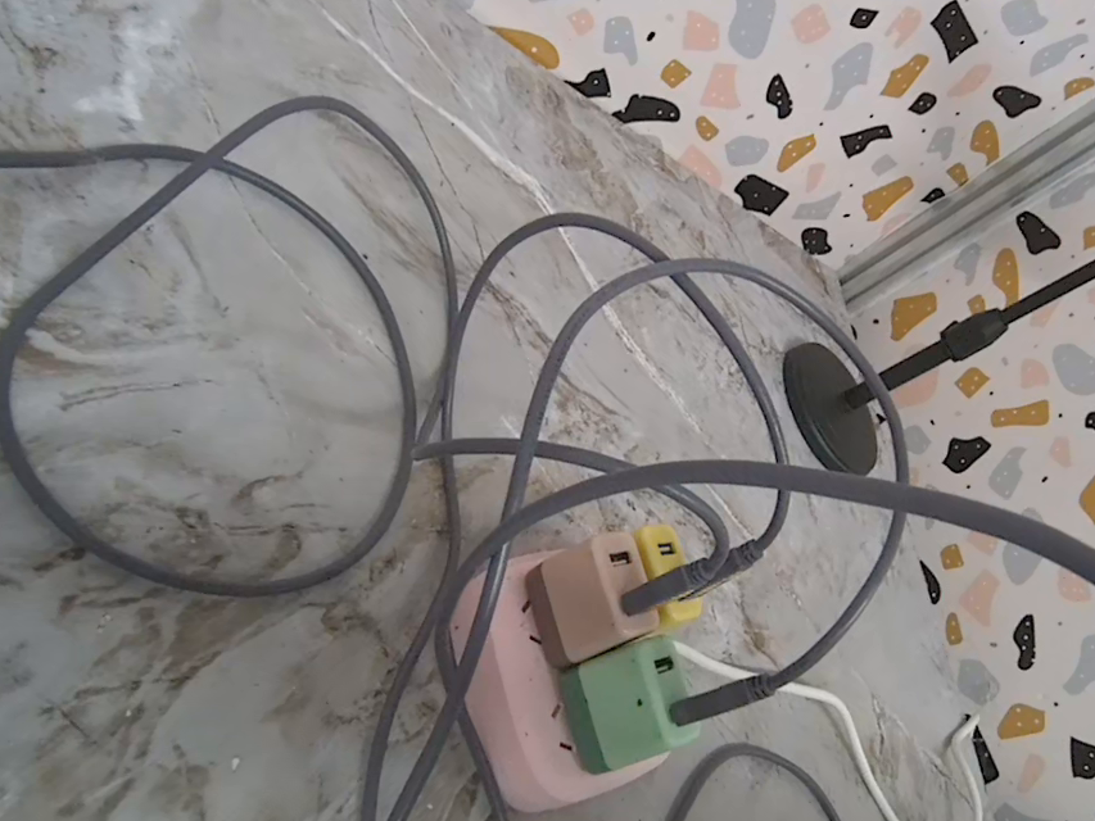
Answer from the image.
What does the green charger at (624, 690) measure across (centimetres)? 5.0
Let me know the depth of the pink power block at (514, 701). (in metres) 0.337
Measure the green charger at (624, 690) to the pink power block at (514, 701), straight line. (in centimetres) 4.4
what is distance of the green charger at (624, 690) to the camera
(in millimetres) 330
